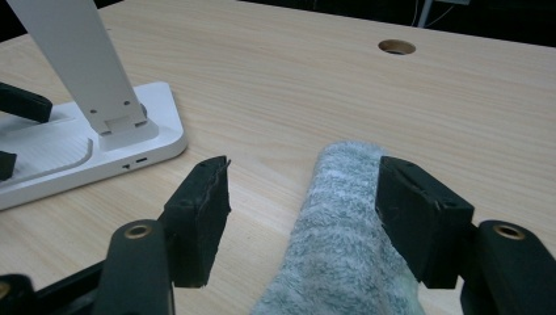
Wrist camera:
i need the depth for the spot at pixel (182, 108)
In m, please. 0.30 meters.
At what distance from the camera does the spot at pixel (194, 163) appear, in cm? 24 centimeters.
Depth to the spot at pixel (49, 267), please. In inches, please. 7 inches.
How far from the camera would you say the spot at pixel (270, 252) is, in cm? 18 centimeters.
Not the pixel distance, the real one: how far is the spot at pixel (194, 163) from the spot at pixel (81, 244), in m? 0.10 meters.
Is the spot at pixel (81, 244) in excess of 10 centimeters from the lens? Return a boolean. True
